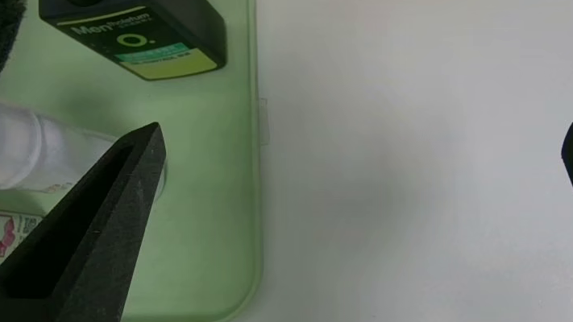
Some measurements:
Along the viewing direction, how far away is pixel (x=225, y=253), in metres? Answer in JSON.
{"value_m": 0.323}
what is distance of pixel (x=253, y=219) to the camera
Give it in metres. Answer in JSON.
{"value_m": 0.322}
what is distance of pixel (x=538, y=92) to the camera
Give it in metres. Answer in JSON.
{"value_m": 0.291}
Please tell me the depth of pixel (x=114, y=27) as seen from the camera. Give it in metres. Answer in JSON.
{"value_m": 0.276}
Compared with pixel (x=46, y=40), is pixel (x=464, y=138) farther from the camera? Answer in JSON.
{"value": false}
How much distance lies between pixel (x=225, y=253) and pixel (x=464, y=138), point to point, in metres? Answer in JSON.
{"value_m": 0.159}
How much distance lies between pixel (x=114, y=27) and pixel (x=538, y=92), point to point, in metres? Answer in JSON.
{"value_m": 0.236}
